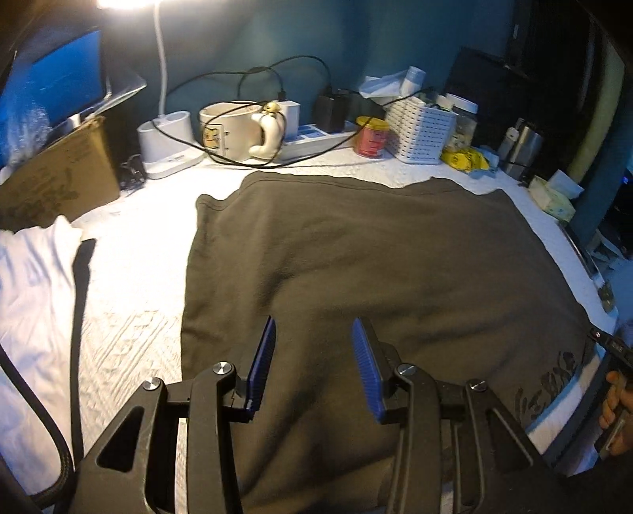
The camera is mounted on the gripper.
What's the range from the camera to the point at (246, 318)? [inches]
6.9
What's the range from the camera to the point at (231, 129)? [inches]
11.6
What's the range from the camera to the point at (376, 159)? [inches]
15.1
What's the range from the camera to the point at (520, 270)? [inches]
8.9
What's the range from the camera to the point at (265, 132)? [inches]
11.9
